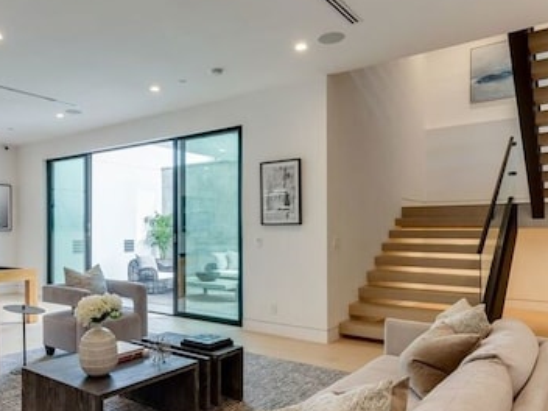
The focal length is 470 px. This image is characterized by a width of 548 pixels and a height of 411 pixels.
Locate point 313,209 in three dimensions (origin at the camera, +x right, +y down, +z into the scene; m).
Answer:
(0.40, 0.05, 5.22)

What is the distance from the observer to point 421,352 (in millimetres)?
2306

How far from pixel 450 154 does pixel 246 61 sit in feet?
15.7

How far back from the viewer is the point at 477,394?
149 cm

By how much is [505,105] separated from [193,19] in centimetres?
595

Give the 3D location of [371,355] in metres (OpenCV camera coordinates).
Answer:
(0.92, 1.47, 4.67)

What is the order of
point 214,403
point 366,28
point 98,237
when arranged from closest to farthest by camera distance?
point 214,403, point 366,28, point 98,237

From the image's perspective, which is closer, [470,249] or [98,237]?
[470,249]

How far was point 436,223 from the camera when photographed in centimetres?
715

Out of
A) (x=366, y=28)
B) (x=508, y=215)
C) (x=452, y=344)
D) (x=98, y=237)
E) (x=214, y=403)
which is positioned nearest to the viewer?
(x=452, y=344)

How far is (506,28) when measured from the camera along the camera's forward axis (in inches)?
164

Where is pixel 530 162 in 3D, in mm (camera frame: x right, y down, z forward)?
(2664, -433, 5494)

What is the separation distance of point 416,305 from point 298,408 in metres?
4.42

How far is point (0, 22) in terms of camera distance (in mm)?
3460

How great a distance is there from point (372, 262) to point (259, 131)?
2286mm

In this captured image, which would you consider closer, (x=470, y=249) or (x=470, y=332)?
(x=470, y=332)

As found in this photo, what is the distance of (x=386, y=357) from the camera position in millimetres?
3087

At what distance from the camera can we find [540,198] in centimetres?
587

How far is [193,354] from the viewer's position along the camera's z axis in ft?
10.0

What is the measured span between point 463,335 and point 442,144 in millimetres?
6428

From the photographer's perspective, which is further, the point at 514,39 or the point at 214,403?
the point at 514,39

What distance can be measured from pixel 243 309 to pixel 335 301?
3.74 feet

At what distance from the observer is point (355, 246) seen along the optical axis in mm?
5844
